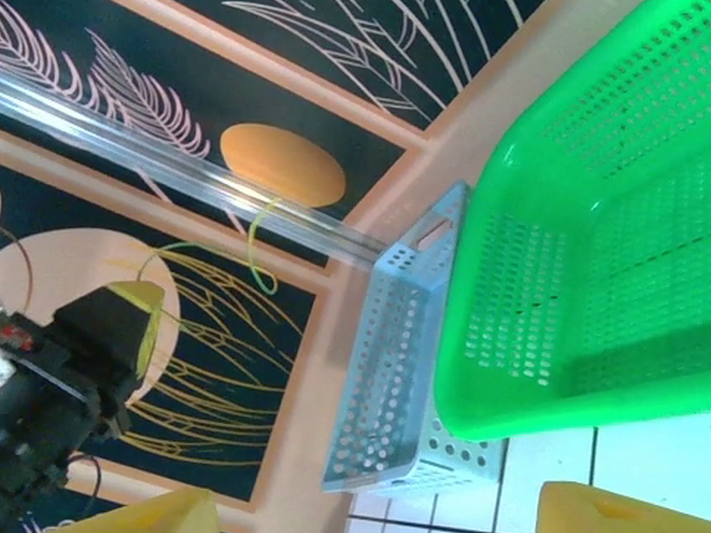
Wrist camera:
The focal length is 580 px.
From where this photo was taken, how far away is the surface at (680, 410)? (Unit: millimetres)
224 mm, roughly.
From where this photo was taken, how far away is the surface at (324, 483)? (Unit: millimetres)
586 mm, roughly.
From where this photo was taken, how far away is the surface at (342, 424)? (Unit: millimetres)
629 mm, roughly.
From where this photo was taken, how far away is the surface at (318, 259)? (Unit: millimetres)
893 mm, roughly.
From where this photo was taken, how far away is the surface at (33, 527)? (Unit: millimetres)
650 mm, roughly.
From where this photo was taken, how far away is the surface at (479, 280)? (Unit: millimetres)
454 mm, roughly.
